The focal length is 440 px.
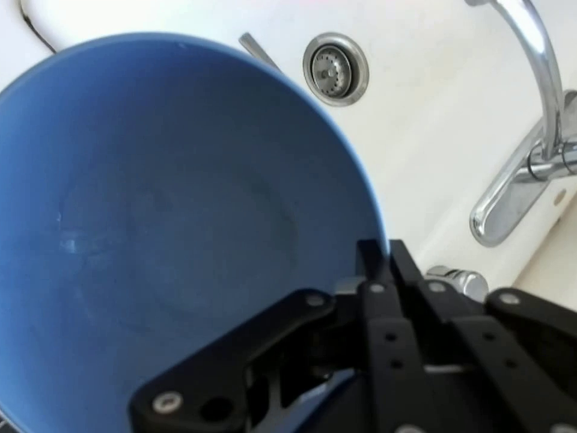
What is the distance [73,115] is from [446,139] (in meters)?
0.654

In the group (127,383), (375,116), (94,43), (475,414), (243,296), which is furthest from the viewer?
(375,116)

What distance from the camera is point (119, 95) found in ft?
0.561

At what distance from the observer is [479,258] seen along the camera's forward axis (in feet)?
1.670

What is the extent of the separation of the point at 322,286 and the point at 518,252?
1.422 ft

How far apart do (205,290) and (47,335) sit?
0.219ft

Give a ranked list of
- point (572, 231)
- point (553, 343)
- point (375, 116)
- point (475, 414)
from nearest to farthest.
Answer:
point (475, 414) < point (553, 343) < point (572, 231) < point (375, 116)

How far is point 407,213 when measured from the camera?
2.242 feet

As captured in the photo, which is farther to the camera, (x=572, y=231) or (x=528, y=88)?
(x=528, y=88)

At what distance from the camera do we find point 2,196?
0.543 feet

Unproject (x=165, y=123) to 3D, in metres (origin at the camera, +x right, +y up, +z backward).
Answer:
(-0.051, 0.039, -0.186)

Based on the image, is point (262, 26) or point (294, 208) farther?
point (262, 26)

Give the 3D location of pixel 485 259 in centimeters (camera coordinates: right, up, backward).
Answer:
(23.2, -5.1, -51.2)

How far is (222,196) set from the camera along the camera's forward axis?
0.206 meters

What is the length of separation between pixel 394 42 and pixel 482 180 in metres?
0.305

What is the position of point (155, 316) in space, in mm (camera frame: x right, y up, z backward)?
(-62, -46, -207)

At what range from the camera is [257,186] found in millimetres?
201

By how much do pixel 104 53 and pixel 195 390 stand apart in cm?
11.9

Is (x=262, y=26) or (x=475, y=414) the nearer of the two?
(x=475, y=414)

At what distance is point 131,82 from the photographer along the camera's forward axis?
6.57 inches

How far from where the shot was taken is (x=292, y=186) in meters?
0.192

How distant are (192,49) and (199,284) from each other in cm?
10.8

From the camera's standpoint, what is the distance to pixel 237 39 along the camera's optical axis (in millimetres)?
617
